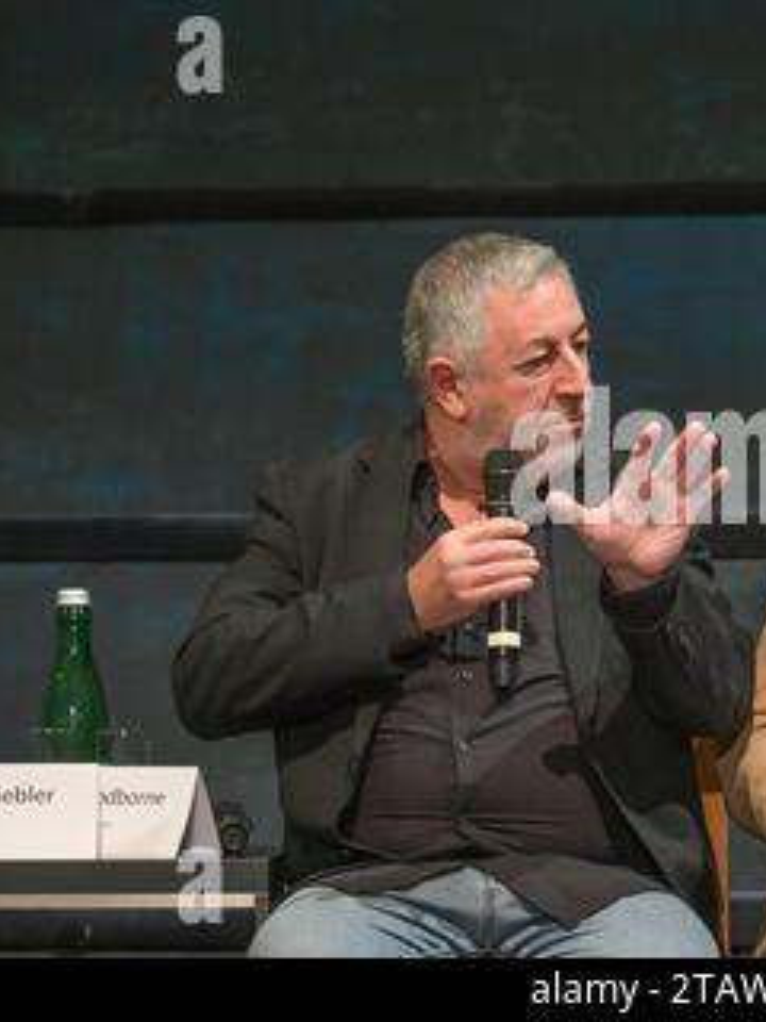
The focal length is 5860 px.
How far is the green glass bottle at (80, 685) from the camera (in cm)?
841.7
